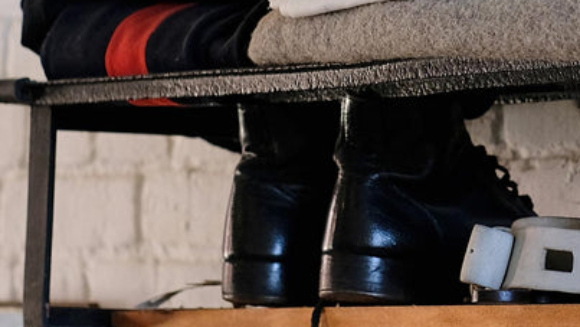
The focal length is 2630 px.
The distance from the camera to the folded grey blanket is 5.9 ft.
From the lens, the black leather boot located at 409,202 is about 6.8 ft away.
